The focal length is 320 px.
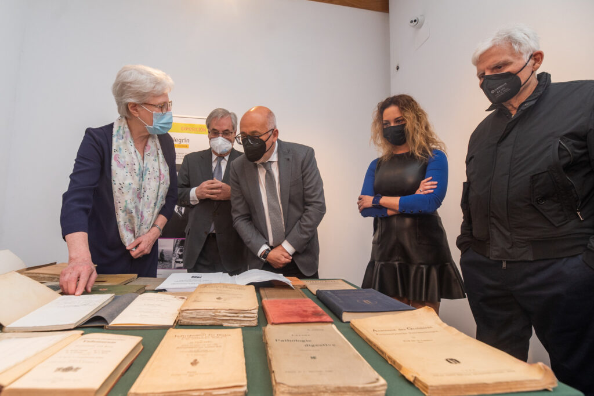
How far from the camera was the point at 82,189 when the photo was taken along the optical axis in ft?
4.83

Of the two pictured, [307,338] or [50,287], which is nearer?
[307,338]

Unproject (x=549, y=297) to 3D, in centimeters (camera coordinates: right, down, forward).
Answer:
(102, 40, 128)

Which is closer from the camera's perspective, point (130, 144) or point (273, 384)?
point (273, 384)

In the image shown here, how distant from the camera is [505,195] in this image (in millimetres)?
1453

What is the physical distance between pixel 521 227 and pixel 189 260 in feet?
6.53

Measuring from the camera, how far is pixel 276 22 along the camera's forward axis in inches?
144

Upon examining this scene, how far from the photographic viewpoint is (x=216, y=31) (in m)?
3.50

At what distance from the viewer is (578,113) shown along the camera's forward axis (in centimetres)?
131

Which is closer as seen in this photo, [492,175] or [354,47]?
[492,175]

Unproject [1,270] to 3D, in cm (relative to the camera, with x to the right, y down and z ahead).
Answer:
(-124, 31, 134)

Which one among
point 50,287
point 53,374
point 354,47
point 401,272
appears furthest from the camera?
point 354,47

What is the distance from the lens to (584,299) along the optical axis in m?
1.22

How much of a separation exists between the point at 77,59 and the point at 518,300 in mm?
4065

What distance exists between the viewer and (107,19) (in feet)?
10.7

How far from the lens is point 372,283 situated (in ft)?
6.57

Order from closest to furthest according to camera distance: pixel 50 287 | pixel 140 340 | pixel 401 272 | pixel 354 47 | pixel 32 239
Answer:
pixel 140 340 < pixel 50 287 < pixel 401 272 < pixel 32 239 < pixel 354 47

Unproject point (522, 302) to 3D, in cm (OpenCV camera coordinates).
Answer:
(99, 46, 140)

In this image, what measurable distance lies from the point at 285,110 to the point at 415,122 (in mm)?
1857

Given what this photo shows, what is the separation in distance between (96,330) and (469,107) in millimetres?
2797

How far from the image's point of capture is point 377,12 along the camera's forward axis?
13.0ft

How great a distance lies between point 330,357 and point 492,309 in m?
1.27

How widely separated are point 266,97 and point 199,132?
2.75 ft
